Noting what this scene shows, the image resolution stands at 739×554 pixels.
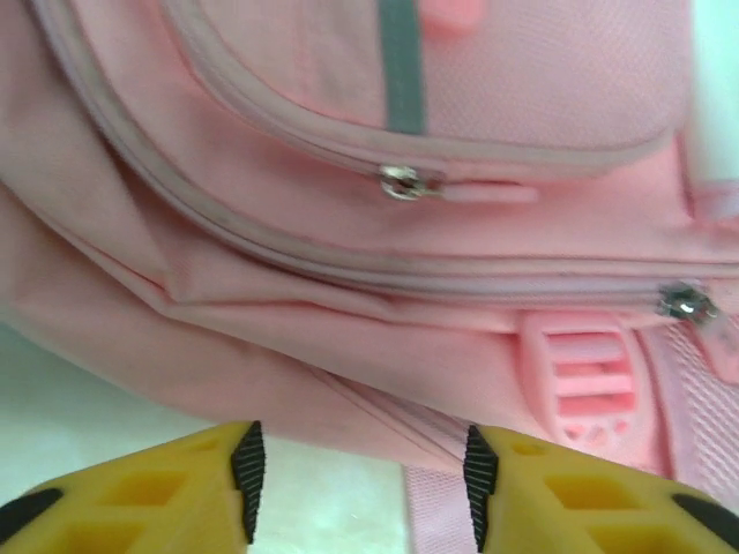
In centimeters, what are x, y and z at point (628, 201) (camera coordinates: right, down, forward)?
(7.3, -2.2, 12.3)

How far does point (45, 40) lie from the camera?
91 mm

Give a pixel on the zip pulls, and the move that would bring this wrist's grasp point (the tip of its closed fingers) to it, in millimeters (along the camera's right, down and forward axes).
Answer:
[404, 181], offset (9, -56, 8)

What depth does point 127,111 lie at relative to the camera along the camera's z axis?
90mm

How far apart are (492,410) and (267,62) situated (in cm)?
10.0

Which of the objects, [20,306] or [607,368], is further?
[607,368]

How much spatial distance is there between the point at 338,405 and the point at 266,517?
0.157ft

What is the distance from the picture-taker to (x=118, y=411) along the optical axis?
13.1 cm

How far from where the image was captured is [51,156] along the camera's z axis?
0.087 meters

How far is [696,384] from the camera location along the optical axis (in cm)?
13.6

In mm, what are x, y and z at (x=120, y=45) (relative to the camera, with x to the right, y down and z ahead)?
(-48, -47, 90)

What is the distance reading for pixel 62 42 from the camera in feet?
0.289

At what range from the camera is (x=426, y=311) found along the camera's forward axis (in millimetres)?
115

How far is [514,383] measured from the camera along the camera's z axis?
0.123 m

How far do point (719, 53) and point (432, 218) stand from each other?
0.099 meters

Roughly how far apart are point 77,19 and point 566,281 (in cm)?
12.2
